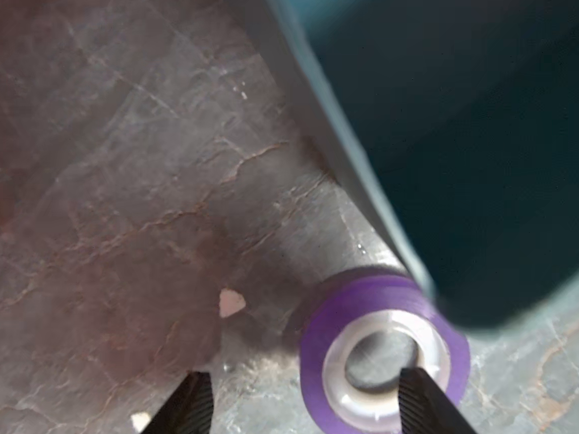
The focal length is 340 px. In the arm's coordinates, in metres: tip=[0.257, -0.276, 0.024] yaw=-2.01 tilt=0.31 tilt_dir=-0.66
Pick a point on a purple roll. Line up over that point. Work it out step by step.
Purple roll: at (320, 365)
Spot straight below the gripper: (304, 365)
Error right in the image ≈ 0.005 m
Error up in the image ≈ 0.001 m
Image right, in the arm's axes = (cos(yaw), sin(yaw)) = (cos(-2.01), sin(-2.01)) = (-0.425, -0.905)
Image up, in the arm's axes = (-sin(yaw), cos(yaw)) = (0.905, -0.425)
Move = error right × image right + error up × image up = 0.005 × (-0.425, -0.905) + 0.001 × (0.905, -0.425) = (-0.001, -0.005) m
Goal = tip + move = (0.257, -0.276) + (-0.001, -0.005) = (0.256, -0.281) m
Distance to move = √((-0.001)² + (-0.005)²) = 0.005 m
Lined up before moving (within 0.02 m)? 0.005 < 0.02, so yes
